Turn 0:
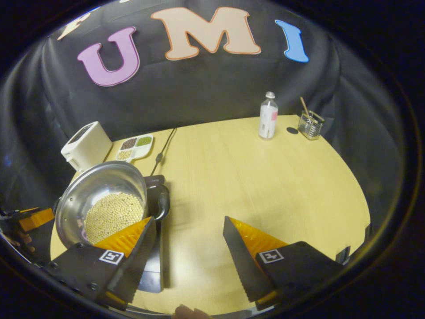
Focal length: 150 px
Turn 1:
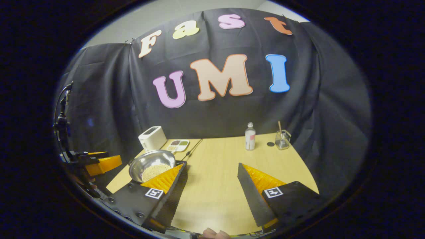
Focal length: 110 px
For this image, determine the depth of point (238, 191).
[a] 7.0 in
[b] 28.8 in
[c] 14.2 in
[c]
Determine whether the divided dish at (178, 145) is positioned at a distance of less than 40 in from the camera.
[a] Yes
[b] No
[a]
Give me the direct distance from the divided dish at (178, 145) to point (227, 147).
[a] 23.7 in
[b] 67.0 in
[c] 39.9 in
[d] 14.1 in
[d]
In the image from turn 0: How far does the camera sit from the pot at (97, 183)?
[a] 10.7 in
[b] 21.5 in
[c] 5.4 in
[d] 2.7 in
[a]
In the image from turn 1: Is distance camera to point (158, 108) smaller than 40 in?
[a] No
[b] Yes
[b]
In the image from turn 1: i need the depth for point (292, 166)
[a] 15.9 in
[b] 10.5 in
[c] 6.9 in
[a]
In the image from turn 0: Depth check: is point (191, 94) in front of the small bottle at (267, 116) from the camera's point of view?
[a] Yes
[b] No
[b]
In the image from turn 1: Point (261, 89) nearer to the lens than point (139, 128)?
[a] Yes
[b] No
[a]
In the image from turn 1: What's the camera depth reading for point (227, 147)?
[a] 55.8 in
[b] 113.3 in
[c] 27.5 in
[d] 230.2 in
[c]
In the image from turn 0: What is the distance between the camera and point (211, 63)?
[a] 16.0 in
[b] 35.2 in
[a]
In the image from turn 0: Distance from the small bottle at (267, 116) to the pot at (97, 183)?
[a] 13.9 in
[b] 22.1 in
[b]
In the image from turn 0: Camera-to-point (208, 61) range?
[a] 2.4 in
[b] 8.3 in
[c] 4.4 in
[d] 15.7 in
[d]
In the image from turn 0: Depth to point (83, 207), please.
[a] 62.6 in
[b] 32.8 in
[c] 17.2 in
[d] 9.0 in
[d]
